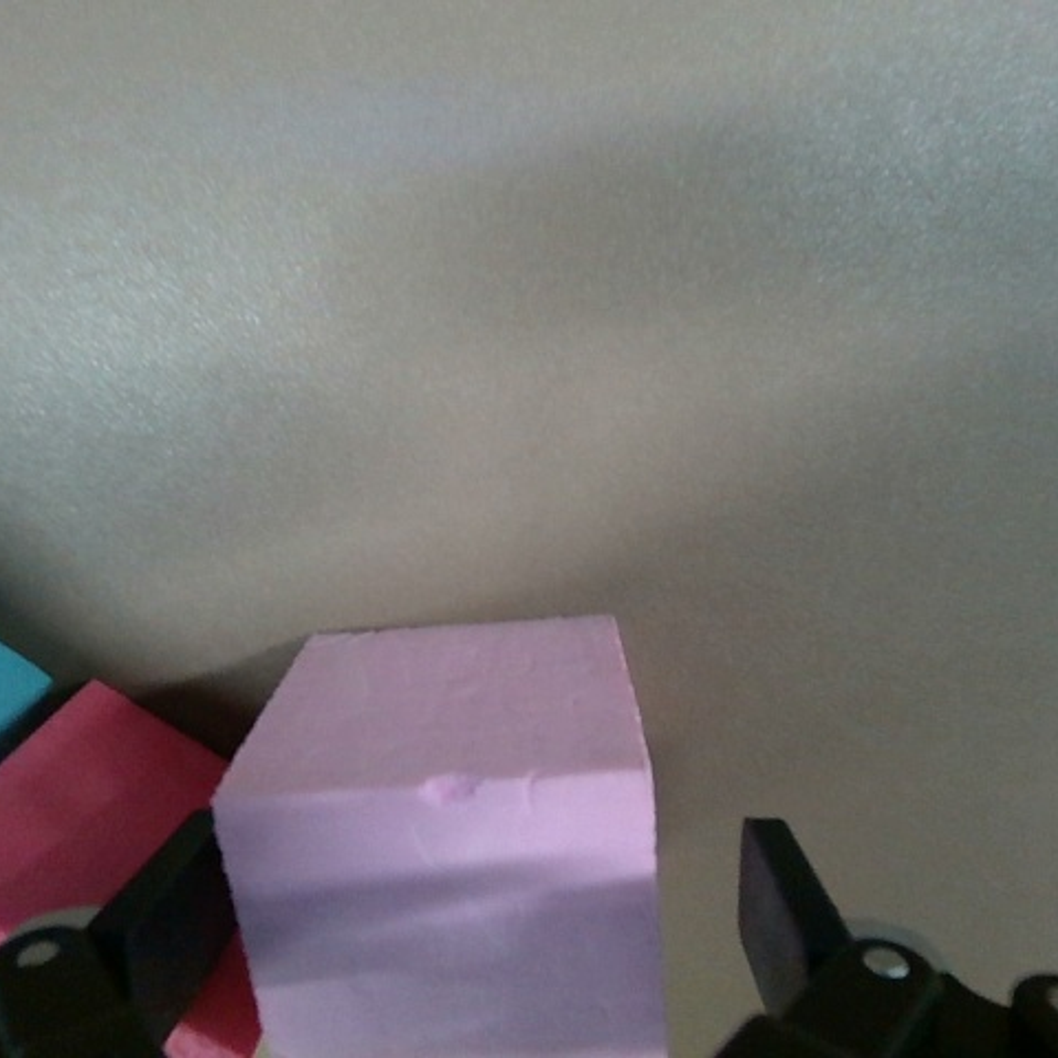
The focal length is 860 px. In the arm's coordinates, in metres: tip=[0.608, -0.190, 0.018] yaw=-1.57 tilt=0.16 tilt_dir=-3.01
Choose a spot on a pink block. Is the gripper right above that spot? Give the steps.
Pink block: pixel (452, 851)
Where the gripper would land: (491, 861)
Error right in the picture ≈ -0.003 m
Error up in the picture ≈ 0.027 m
Picture right, in the arm's axes = (cos(yaw), sin(yaw)) = (cos(-1.57), sin(-1.57)) = (0.001, -1.000)
Picture up, in the arm's axes = (-sin(yaw), cos(yaw)) = (1.000, 0.001)
Move = error right · picture right + error up · picture up = -0.003 · (0.001, -1.000) + 0.027 · (1.000, 0.001) = (0.027, 0.003) m
Target = tip + move = (0.608, -0.190) + (0.027, 0.003) = (0.635, -0.187) m
Distance to move = √(0.027² + 0.003²) = 0.027 m
Lined up (within 0.02 m)? 0.027 ≥ 0.02, so no
